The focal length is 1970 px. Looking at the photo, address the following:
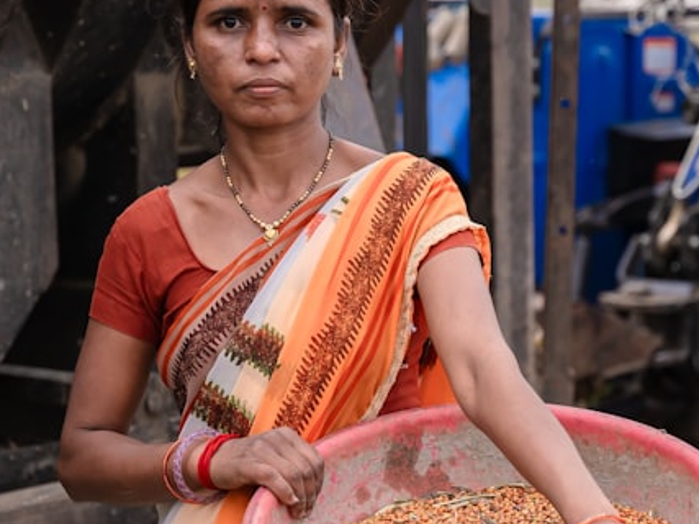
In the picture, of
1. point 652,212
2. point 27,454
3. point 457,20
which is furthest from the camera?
point 457,20

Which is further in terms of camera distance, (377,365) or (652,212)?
(652,212)

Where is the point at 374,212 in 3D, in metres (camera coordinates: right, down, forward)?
(0.03, -0.06, 2.30)

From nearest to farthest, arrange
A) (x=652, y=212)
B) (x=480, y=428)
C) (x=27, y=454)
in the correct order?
1. (x=480, y=428)
2. (x=27, y=454)
3. (x=652, y=212)

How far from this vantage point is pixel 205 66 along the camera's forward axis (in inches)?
91.7

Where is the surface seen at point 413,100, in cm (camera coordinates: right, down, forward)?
(13, -33, 406)

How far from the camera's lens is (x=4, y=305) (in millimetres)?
3158

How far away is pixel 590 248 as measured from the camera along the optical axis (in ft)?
20.2

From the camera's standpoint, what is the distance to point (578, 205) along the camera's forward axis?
21.6ft

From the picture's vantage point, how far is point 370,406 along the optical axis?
2.39 meters

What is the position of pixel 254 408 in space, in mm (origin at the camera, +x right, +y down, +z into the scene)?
(-110, 170, 2276)

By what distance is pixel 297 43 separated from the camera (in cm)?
231

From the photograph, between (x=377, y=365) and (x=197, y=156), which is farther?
(x=197, y=156)

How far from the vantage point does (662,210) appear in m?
5.51

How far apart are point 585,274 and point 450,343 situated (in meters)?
4.01

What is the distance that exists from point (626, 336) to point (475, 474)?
290 centimetres

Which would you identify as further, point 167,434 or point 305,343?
point 167,434

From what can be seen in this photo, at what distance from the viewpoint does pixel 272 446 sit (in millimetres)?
2203

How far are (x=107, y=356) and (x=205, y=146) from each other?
46.3 inches

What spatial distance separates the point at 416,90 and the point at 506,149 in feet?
1.78

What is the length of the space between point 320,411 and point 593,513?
39cm

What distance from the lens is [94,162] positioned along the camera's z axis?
134 inches

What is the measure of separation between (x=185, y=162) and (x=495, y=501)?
1.35 meters
